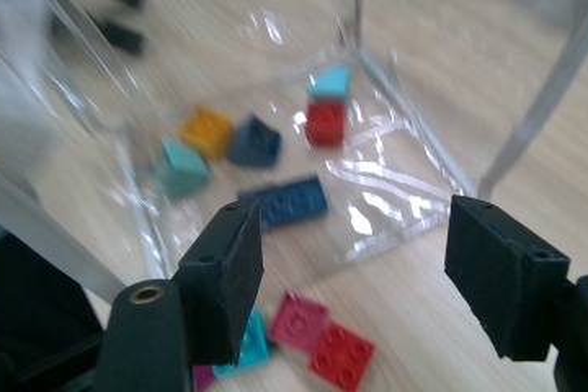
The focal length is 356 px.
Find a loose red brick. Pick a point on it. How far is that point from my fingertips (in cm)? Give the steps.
Where the fingertips would meet: pixel (352, 217), depth ≈ 11.2 cm
Loose red brick: pixel (343, 356), depth ≈ 21.0 cm
Ahead = object depth − fingertip depth = 21.0 − 11.2 = 9.8 cm
Right of the fingertips ≈ 0.3 cm
Down from the fingertips ≈ 8.9 cm
Straight-line distance = √(ahead² + right² + down²) = √(9.8² + 0.3² + 8.9²) = 13.2 cm
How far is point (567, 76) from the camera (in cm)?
16.2
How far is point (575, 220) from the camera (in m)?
0.268
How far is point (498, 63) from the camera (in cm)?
35.1
